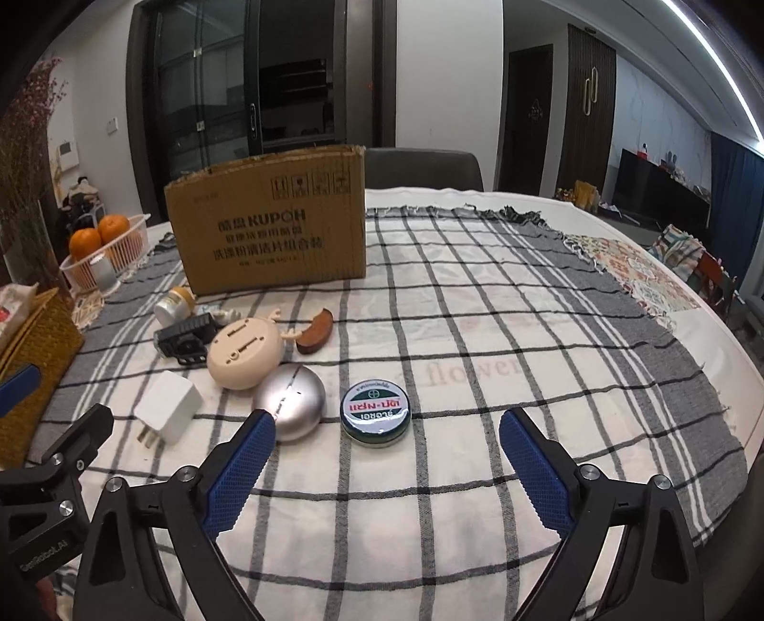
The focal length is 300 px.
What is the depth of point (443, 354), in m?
0.257
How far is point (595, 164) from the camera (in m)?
2.045
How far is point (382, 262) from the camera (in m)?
0.388
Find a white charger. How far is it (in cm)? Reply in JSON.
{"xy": [171, 401], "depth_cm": 18.0}
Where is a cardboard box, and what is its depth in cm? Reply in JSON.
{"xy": [282, 219], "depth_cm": 28.2}
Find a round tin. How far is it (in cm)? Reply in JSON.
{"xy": [375, 414], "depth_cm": 18.8}
